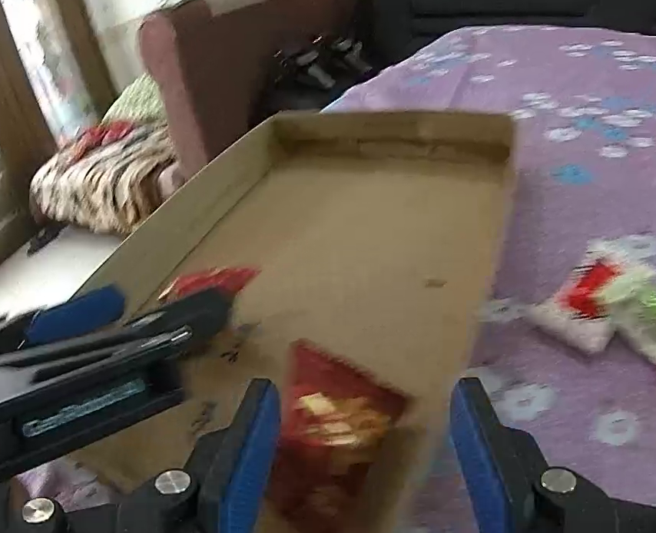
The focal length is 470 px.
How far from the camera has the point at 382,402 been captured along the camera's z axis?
6.60 inches

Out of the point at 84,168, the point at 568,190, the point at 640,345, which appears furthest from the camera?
the point at 84,168

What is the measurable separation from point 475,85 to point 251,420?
18.38 inches

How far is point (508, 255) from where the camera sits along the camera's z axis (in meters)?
0.25

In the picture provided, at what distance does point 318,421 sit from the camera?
0.16 metres

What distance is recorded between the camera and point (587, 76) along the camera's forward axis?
0.44m

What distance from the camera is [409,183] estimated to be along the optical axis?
1.061 feet

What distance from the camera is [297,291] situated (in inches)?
10.15

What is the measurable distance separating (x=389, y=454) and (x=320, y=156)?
0.894 ft

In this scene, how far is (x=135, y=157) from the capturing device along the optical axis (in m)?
1.77

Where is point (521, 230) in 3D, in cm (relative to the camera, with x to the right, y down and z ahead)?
(11.4, -2.2, 26.2)

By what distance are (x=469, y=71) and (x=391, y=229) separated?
33.7 centimetres

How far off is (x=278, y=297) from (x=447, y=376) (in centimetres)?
10.5

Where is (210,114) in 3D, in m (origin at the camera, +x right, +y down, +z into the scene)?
(-0.357, -0.453, 1.340)

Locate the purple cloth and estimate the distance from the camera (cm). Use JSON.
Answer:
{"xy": [637, 117], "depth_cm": 33.9}

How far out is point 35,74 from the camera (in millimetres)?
2480

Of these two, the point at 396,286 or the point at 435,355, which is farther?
the point at 396,286

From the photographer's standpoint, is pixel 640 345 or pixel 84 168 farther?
pixel 84 168
